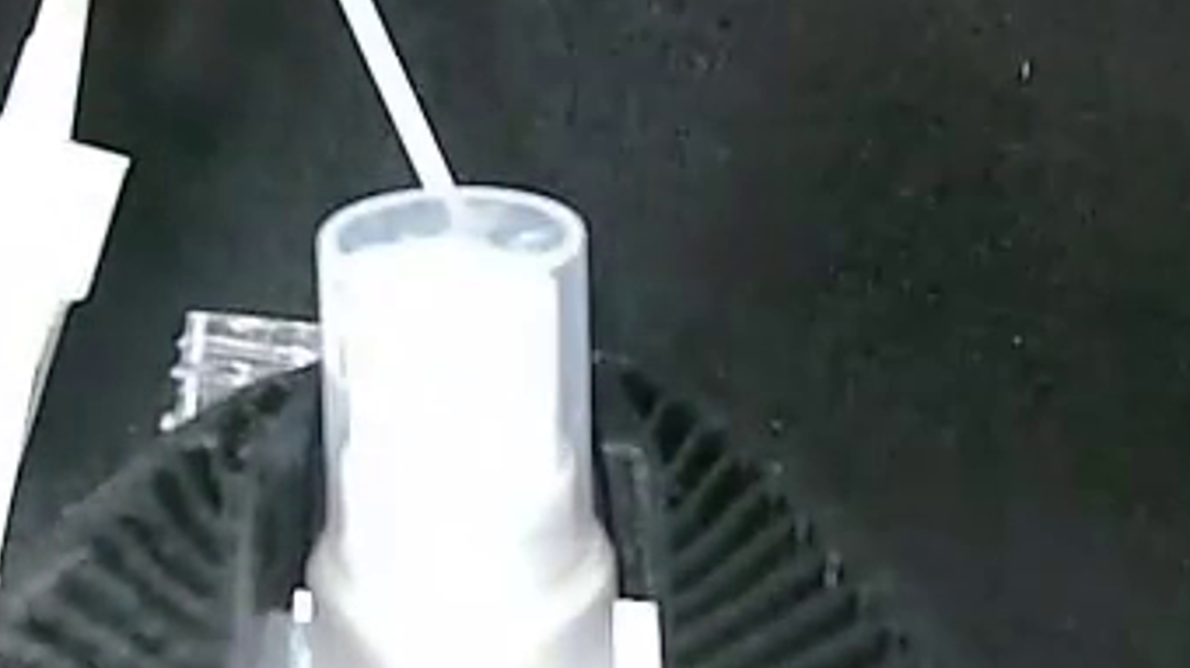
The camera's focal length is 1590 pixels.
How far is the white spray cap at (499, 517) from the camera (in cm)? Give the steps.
True span ≈ 2.0 cm
Edge pixels: (330, 517), (593, 517)
Span in pixels = 593 − 330 = 263 px
Distance = focal length × true span ÷ span in pixels = 1590 × 2.0 ÷ 263 = 12.1 cm
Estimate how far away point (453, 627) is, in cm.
11.6
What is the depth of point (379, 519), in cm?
11.7
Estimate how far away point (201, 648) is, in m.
0.10
